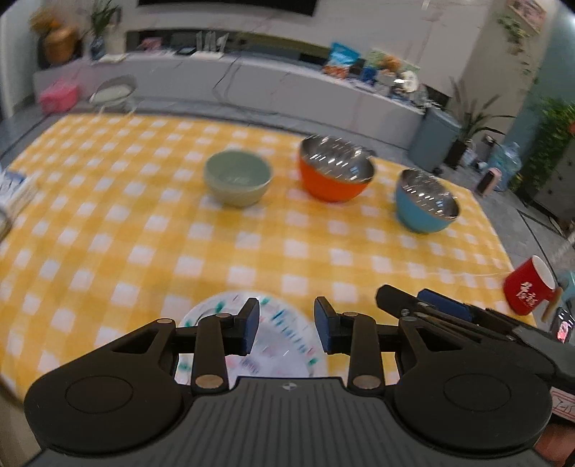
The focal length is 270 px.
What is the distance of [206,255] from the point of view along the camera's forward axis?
0.976ft

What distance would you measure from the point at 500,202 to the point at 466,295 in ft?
6.204

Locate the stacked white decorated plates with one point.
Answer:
(277, 336)

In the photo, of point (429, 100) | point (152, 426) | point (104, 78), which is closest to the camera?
point (152, 426)

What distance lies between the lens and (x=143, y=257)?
275 millimetres

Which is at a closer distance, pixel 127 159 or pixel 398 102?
pixel 127 159

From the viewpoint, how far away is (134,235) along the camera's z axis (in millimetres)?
291

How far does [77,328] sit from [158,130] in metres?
0.407

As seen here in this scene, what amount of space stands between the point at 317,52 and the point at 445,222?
157.8 cm

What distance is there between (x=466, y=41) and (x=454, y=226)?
1764 millimetres

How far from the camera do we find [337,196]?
1.251 ft

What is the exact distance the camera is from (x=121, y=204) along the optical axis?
316mm

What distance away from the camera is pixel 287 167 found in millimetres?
454

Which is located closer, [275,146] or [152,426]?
[152,426]

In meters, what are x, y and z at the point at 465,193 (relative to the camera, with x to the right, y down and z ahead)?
(0.463, -0.119, 0.585)

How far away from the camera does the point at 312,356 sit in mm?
231

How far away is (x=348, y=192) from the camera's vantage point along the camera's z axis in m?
0.372

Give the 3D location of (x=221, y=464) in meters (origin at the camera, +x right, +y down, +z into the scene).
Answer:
(-0.012, 0.042, 0.036)
